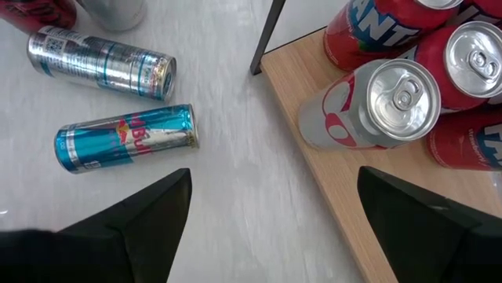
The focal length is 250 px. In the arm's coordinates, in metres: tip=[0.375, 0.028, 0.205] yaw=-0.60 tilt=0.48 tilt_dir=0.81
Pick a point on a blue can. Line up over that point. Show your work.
Blue can: pixel (100, 144)
Where the gripper would land: (243, 175)
Gap right in the image ~ -0.147 m
Gap up in the image ~ 0.031 m
Image right, in the arm's axes = (cos(yaw), sin(yaw)) = (cos(-0.60), sin(-0.60)) = (0.825, -0.565)
Image up, in the arm's axes = (-sin(yaw), cos(yaw)) = (0.565, 0.825)
Move = gap right * image right + gap up * image up = -0.147 * (0.825, -0.565) + 0.031 * (0.565, 0.825) = (-0.104, 0.109) m
New position = tip + move = (0.375, 0.028) + (-0.104, 0.109) = (0.271, 0.137) m
Distance to move = sqrt((-0.104)**2 + 0.109**2) = 0.151 m
Already lined up (within 0.02 m)? 0.151 >= 0.02, so no
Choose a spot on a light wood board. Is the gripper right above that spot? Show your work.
Light wood board: pixel (300, 71)
Where the gripper would land: (243, 175)
Gap right in the image ~ 0.059 m
Gap up in the image ~ 0.117 m
Image right, in the arm's axes = (cos(yaw), sin(yaw)) = (cos(-0.60), sin(-0.60)) = (0.825, -0.565)
Image up, in the arm's axes = (-sin(yaw), cos(yaw)) = (0.565, 0.825)
Move = gap right * image right + gap up * image up = 0.059 * (0.825, -0.565) + 0.117 * (0.565, 0.825) = (0.115, 0.063) m
New position = tip + move = (0.375, 0.028) + (0.115, 0.063) = (0.490, 0.091) m
Distance to move = sqrt(0.115**2 + 0.063**2) = 0.131 m
Lined up (within 0.02 m)? 0.131 >= 0.02, so no
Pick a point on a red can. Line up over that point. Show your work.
Red can: pixel (373, 27)
Where the gripper would land: (243, 175)
Gap right in the image ~ 0.095 m
Gap up in the image ~ 0.122 m
Image right, in the arm's axes = (cos(yaw), sin(yaw)) = (cos(-0.60), sin(-0.60)) = (0.825, -0.565)
Image up, in the arm's axes = (-sin(yaw), cos(yaw)) = (0.565, 0.825)
Move = gap right * image right + gap up * image up = 0.095 * (0.825, -0.565) + 0.122 * (0.565, 0.825) = (0.147, 0.047) m
New position = tip + move = (0.375, 0.028) + (0.147, 0.047) = (0.522, 0.075) m
Distance to move = sqrt(0.147**2 + 0.047**2) = 0.154 m
Already lined up (within 0.02 m)? 0.154 >= 0.02, so no
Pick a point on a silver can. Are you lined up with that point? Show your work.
Silver can: pixel (88, 60)
Where the gripper would land: (243, 175)
Gap right in the image ~ -0.163 m
Gap up in the image ~ 0.115 m
Image right, in the arm's axes = (cos(yaw), sin(yaw)) = (cos(-0.60), sin(-0.60)) = (0.825, -0.565)
Image up, in the arm's axes = (-sin(yaw), cos(yaw)) = (0.565, 0.825)
Move = gap right * image right + gap up * image up = -0.163 * (0.825, -0.565) + 0.115 * (0.565, 0.825) = (-0.070, 0.187) m
New position = tip + move = (0.375, 0.028) + (-0.070, 0.187) = (0.305, 0.215) m
Distance to move = sqrt((-0.070)**2 + 0.187**2) = 0.200 m
Lined up (within 0.02 m)? 0.200 >= 0.02, so no
